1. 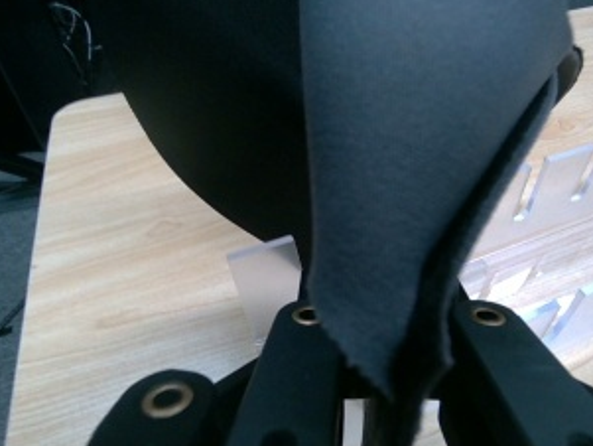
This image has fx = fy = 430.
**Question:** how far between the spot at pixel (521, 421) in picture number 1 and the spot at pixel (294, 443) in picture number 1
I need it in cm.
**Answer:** Roughly 2.8 cm.

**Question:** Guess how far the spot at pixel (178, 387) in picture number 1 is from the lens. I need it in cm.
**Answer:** 6.3 cm, roughly.

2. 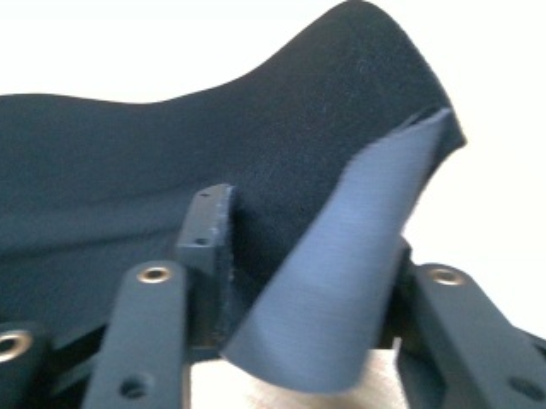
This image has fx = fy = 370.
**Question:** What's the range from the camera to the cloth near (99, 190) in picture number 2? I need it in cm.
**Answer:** Maybe 16.6 cm.

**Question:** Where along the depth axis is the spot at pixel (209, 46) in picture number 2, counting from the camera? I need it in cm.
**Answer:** Approximately 21.7 cm.

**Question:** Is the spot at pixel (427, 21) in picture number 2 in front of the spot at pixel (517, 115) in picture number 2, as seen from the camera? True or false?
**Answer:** false

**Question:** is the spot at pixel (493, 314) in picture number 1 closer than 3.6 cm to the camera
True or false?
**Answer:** false

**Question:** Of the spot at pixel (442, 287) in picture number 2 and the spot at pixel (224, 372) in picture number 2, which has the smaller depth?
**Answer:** I'd say the spot at pixel (442, 287) in picture number 2.

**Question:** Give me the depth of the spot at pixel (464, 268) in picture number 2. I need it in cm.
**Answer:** Approximately 11.6 cm.

